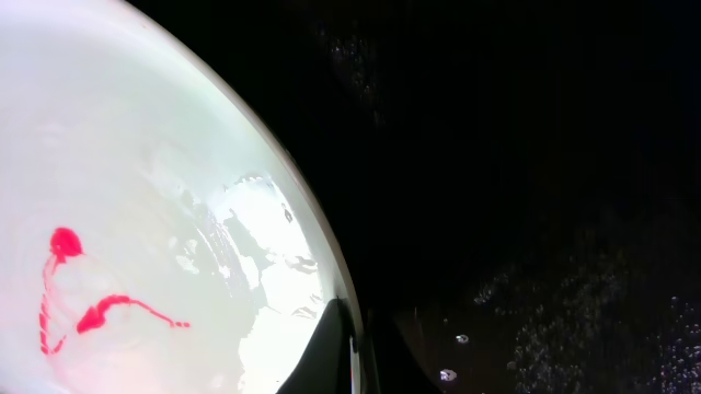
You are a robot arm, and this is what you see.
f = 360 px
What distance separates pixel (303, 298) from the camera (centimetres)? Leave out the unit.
9.8
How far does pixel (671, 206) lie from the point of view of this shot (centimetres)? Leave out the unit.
7.6
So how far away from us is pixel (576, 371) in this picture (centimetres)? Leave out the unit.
9.6
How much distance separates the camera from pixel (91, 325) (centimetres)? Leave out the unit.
11.8
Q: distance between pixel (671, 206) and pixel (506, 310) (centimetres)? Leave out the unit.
4.3
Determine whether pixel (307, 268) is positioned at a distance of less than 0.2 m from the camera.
Yes
